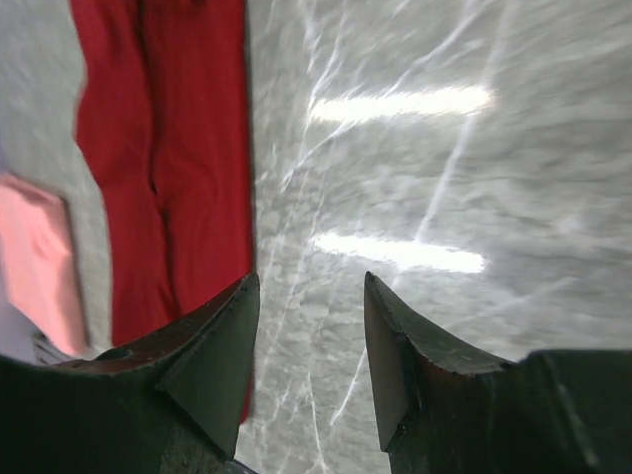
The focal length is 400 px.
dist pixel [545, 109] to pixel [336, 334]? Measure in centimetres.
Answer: 20.5 cm
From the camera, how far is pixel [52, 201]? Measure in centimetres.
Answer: 52.5 cm
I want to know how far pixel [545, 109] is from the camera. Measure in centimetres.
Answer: 19.3 cm
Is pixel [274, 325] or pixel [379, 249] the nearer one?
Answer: pixel [379, 249]
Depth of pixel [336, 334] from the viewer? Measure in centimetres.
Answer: 30.7 cm
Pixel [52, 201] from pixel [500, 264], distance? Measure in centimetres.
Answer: 55.0 cm
